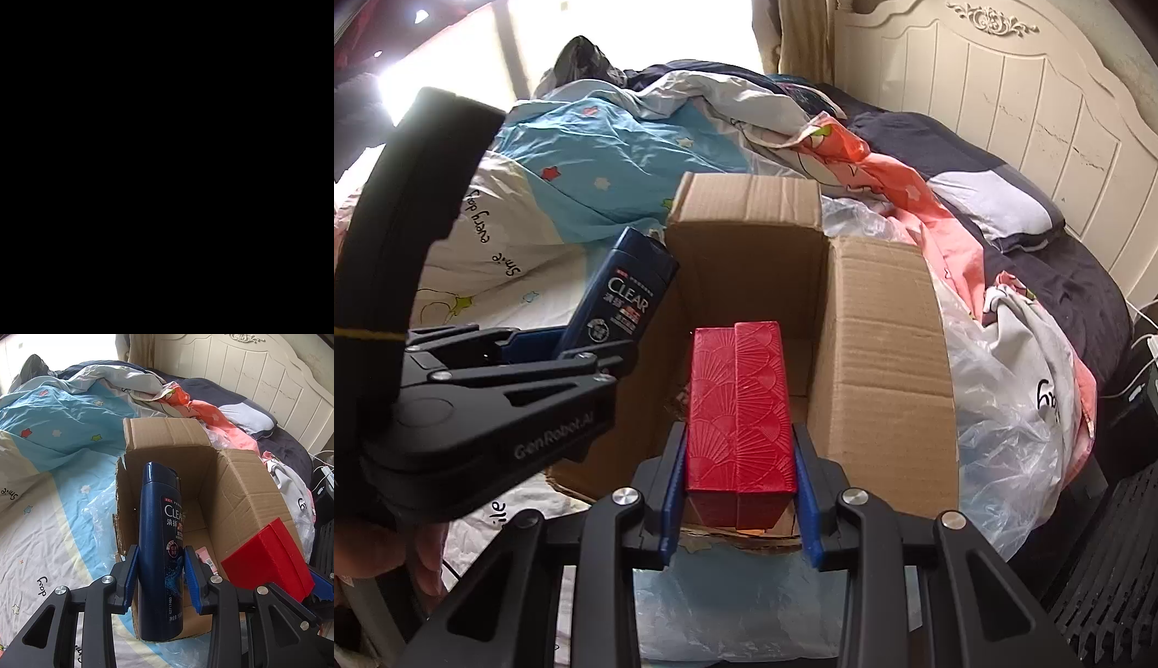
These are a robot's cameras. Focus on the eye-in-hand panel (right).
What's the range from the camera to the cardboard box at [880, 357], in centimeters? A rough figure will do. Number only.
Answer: 20
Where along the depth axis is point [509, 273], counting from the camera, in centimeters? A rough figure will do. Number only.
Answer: 51
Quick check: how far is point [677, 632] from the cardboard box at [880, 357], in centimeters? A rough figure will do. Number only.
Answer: 24
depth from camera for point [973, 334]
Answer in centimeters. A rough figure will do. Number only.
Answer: 29
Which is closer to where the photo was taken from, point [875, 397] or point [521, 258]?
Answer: point [875, 397]
